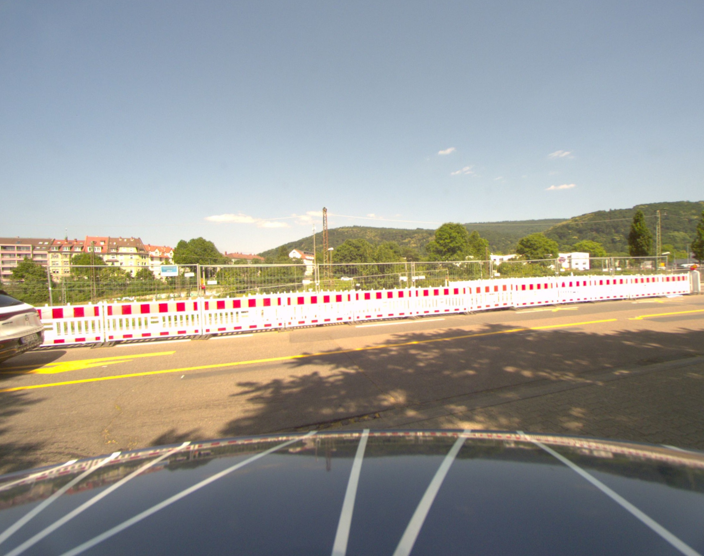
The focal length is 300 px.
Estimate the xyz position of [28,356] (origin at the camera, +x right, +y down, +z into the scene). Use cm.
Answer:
(-596, 146, 585)

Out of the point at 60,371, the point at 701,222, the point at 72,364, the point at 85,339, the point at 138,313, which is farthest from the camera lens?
the point at 701,222

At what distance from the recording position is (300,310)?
9477 mm

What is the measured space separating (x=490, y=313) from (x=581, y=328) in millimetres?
3521

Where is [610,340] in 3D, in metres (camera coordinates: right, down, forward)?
(6.10, 1.47, 6.71)

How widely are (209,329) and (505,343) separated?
916 centimetres

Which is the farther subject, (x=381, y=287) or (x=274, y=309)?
(x=381, y=287)

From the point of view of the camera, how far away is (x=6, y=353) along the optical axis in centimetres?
536

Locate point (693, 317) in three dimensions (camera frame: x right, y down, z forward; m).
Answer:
(10.63, 1.23, 8.72)

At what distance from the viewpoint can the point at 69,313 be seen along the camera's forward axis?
784 centimetres

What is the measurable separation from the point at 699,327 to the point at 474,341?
6279mm

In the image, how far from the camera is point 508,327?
8400 millimetres

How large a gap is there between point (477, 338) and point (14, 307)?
991 cm

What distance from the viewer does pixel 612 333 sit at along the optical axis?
7354 millimetres

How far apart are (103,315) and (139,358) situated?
1.76 meters

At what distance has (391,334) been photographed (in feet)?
27.6

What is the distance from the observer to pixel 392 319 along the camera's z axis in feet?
32.6

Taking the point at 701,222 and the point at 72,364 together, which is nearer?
the point at 72,364

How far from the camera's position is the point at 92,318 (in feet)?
24.8

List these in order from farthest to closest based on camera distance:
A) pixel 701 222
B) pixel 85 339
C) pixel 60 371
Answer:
pixel 701 222 > pixel 85 339 > pixel 60 371

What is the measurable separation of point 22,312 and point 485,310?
12.4m

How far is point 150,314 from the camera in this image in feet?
25.7

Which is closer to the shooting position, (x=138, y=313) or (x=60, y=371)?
(x=60, y=371)
